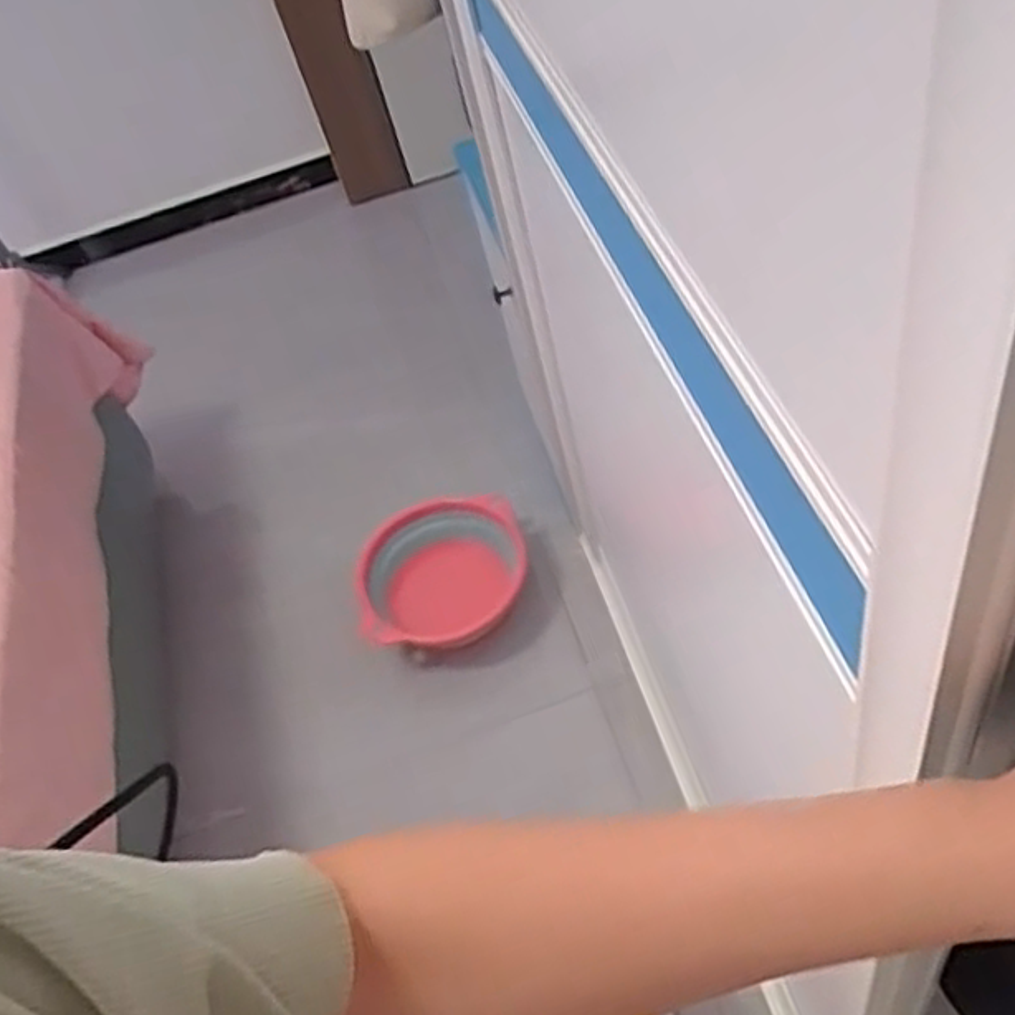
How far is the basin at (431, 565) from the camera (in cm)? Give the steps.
Endpoints: (355, 571), (528, 571)
Physical size ~ 27.9 cm
Size in pixels = 528 - 355 = 173 px
Focal length ~ 1030 px
Depth = focal length * physical size / size in pixels = 1030 * 27.9 / 173 = 166.1 cm
